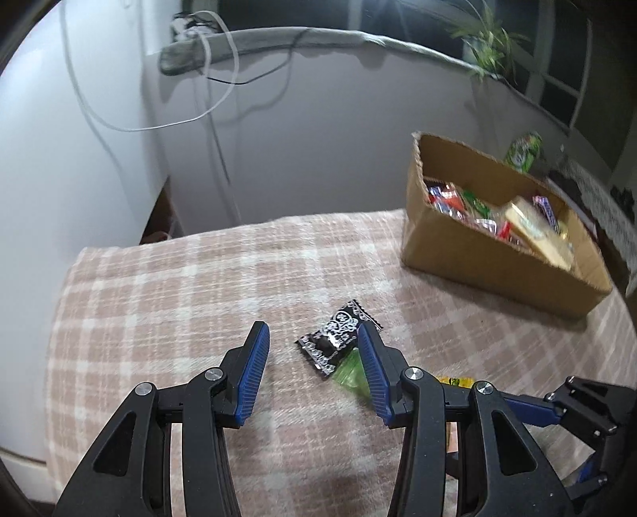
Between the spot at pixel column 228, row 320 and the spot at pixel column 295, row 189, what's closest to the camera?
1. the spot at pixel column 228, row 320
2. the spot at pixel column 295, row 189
1. the spot at pixel column 228, row 320
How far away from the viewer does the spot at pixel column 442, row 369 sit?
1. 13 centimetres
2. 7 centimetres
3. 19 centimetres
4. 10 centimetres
1. 13 centimetres
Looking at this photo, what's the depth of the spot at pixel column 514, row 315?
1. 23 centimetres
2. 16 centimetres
2. 16 centimetres
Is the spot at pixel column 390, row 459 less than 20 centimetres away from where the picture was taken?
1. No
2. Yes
2. Yes
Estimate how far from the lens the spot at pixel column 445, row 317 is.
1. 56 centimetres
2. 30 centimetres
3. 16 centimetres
3. 16 centimetres
